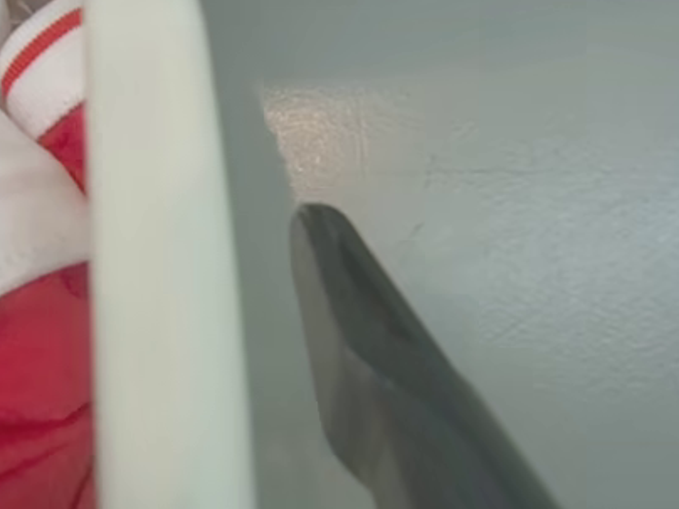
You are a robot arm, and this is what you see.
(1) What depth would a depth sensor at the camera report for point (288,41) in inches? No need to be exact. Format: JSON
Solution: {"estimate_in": 8}
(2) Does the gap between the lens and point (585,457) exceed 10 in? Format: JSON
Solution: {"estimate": false}
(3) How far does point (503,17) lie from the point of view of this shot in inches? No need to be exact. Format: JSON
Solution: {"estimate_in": 8}
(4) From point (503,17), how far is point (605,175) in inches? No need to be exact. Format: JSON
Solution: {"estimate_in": 2}
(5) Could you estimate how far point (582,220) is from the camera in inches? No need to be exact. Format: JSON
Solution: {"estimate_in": 8}
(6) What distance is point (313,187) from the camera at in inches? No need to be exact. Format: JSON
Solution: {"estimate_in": 8}
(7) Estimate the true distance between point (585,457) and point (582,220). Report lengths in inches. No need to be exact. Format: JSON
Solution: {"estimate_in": 2}
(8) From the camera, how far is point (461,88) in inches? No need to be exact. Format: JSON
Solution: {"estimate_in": 8}
